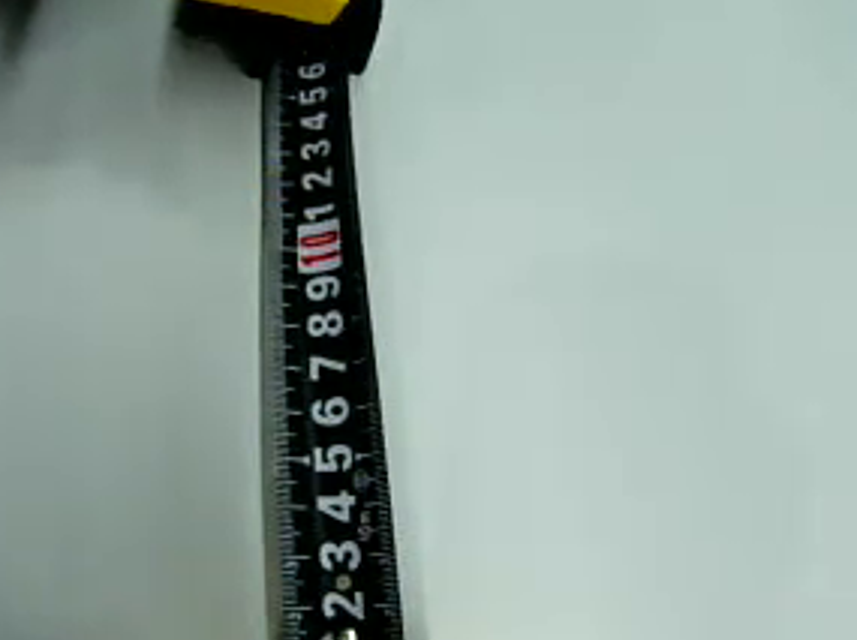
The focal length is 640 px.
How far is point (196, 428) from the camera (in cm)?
14.3
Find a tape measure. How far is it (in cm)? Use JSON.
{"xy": [338, 617], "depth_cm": 10.8}
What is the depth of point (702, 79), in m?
0.18
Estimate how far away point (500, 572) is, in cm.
13.2
